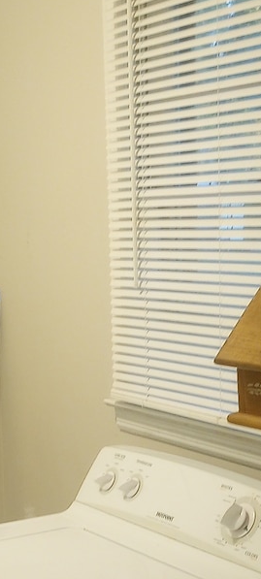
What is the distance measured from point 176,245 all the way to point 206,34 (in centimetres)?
45

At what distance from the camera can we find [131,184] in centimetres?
255

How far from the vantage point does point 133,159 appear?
2528 millimetres

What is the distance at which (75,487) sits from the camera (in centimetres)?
288

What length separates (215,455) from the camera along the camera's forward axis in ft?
7.78

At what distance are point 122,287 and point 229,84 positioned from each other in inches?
23.6

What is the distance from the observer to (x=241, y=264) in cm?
226

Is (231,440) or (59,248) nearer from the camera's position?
(231,440)

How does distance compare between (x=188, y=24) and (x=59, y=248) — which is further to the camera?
(x=59, y=248)

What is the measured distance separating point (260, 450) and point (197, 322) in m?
0.34

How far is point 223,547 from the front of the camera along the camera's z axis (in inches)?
76.8

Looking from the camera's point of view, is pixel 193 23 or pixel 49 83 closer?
pixel 193 23

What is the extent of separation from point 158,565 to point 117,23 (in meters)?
1.27

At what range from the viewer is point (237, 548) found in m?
1.92

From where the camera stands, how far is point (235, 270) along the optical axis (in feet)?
7.42

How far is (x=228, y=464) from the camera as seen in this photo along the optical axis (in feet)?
7.71

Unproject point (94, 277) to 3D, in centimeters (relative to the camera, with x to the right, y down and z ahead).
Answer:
(-9, -3, 275)

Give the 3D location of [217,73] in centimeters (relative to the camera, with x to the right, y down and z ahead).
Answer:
(18, -44, 227)

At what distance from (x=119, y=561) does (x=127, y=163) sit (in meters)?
1.00

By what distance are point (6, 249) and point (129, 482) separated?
1087mm

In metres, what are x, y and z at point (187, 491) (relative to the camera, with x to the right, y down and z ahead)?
(0.12, 0.40, 2.11)
